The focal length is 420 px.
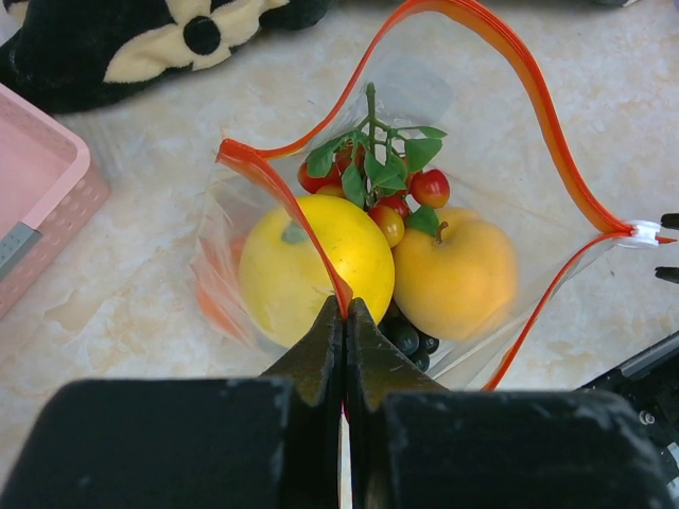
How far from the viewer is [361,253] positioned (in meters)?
0.188

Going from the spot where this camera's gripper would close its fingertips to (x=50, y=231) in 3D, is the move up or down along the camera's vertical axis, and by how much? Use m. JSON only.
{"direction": "up", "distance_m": 0.036}

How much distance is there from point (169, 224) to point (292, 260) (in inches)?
8.75

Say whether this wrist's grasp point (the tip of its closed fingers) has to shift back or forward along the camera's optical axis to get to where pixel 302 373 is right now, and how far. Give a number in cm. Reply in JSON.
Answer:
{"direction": "back", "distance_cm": 6.7}

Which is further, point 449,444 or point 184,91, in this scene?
point 184,91

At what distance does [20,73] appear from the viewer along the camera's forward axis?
0.962 feet

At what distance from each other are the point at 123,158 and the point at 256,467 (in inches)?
15.34

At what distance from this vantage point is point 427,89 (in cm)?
43.7

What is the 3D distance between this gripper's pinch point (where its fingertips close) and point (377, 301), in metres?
0.045

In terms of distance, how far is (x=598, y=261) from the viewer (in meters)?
0.440

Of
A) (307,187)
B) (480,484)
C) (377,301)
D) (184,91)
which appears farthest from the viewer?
(184,91)

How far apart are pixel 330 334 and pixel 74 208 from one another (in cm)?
29.1

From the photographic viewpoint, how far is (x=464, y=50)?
45.6cm

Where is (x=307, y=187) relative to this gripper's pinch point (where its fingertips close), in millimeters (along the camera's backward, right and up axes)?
(-80, -22, 57)

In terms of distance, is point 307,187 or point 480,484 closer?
point 480,484

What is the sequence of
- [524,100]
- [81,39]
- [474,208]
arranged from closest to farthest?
1. [81,39]
2. [474,208]
3. [524,100]

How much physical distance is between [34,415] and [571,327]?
479 millimetres

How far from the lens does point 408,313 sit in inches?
9.58

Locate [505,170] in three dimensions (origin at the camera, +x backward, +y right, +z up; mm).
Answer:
(-438, 170, 90)

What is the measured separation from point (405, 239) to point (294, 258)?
0.085 meters

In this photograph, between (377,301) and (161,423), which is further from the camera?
(377,301)

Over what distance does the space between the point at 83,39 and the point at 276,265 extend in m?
0.252

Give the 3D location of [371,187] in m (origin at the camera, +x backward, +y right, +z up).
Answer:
(-0.221, 0.014, 0.036)

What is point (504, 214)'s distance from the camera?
1.400 ft

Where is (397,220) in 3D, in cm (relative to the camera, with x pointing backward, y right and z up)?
(-23.2, 2.9, 2.0)

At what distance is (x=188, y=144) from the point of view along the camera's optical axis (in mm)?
373

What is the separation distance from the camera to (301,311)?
6.92 inches
